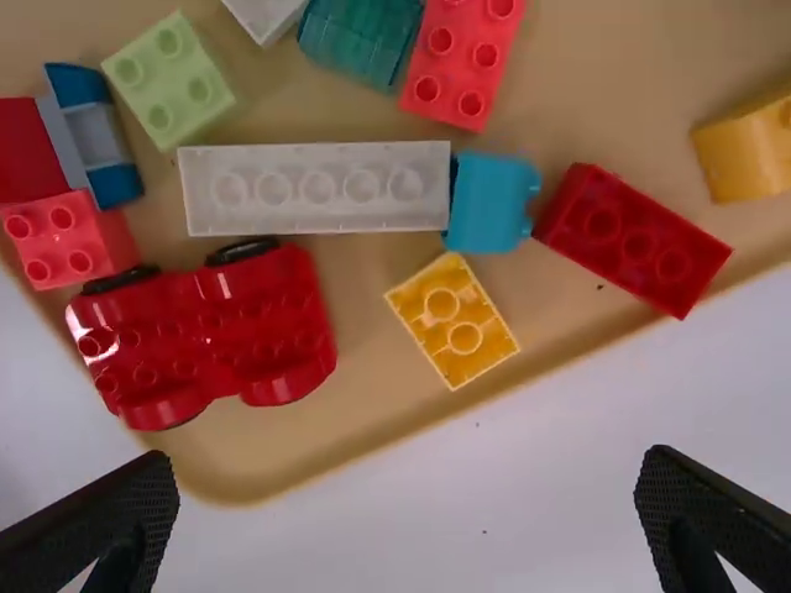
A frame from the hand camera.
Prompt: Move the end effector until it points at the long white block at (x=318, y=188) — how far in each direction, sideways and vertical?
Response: left: 3.3 cm / up: 3.2 cm

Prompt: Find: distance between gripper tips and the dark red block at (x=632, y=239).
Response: 13.0 cm

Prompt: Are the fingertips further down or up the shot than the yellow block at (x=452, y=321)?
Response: down

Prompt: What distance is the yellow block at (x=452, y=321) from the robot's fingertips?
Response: 9.7 cm

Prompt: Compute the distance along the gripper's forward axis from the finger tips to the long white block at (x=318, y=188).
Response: 10.8 cm

